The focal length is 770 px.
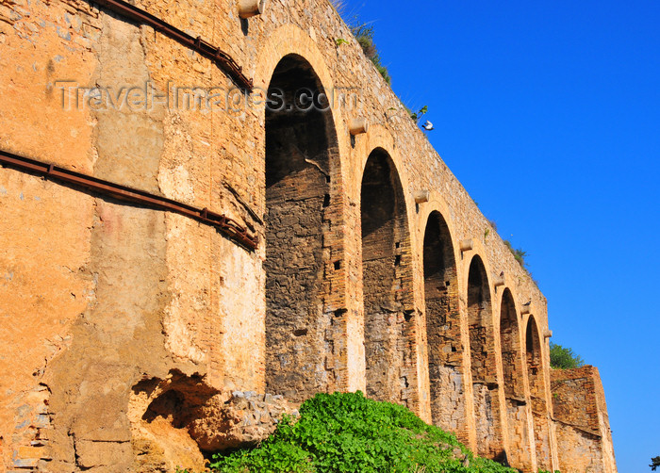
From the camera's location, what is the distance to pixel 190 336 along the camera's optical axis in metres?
5.82

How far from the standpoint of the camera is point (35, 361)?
4.88m

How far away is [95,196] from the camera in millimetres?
5461

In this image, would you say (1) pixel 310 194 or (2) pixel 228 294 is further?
(1) pixel 310 194

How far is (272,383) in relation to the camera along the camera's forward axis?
9102 millimetres

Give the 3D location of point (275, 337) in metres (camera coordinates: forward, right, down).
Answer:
(9.35, -0.66, 1.23)

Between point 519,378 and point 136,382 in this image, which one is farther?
point 519,378

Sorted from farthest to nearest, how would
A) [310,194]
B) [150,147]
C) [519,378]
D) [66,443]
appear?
[519,378], [310,194], [150,147], [66,443]

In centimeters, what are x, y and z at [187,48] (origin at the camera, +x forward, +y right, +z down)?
(644, -119, -157)

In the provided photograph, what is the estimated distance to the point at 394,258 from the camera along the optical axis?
12.2 meters

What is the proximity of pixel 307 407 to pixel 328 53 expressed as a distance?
4.58 m

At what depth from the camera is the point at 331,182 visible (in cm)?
972

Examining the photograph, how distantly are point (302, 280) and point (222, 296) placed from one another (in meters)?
3.22

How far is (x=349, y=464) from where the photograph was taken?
6617mm

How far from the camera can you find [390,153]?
12.0 meters

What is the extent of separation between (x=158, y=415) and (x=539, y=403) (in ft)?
57.9

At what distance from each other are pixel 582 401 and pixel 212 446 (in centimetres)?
1941

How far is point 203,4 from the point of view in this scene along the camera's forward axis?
669cm

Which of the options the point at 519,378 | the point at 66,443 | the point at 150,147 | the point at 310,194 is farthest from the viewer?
the point at 519,378

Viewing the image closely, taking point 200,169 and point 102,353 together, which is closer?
point 102,353

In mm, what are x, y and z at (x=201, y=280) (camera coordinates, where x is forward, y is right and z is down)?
(6035, -1004, 342)

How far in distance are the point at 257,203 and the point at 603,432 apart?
1938 cm

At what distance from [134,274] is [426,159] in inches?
375
